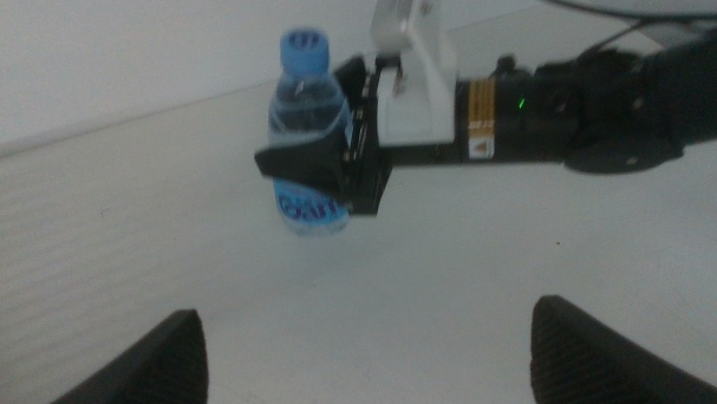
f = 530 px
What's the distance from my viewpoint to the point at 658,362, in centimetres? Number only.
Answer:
8.8
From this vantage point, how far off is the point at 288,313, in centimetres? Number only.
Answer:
43.6
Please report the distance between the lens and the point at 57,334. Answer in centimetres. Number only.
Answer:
41.9
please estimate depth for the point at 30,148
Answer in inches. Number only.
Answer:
21.8
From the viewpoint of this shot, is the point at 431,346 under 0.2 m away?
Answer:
Nope
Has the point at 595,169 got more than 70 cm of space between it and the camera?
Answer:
Nope
